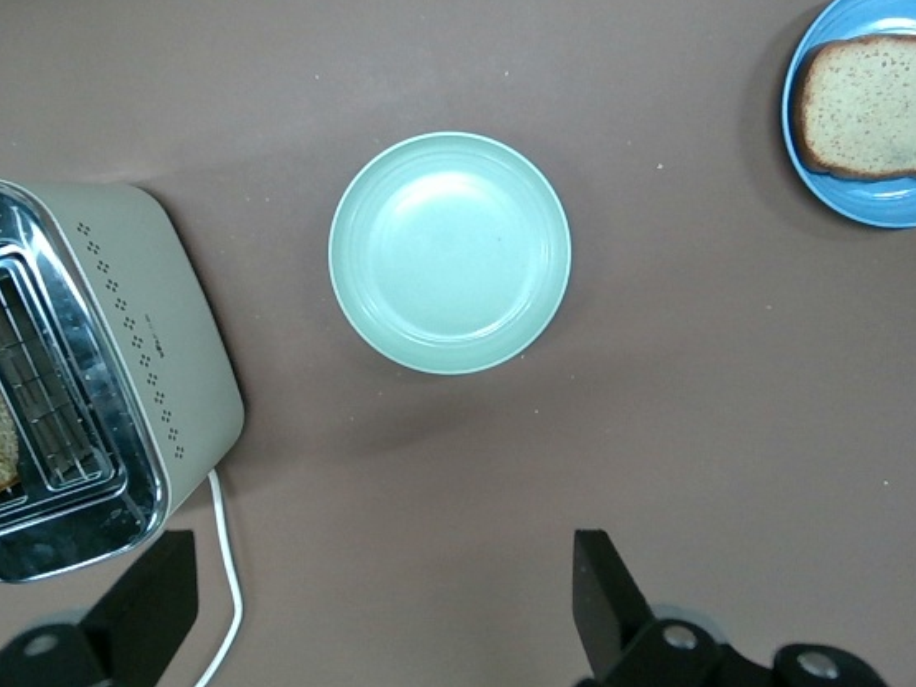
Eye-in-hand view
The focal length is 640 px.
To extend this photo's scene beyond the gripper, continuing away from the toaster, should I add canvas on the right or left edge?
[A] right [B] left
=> A
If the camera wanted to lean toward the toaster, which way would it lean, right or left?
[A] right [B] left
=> B
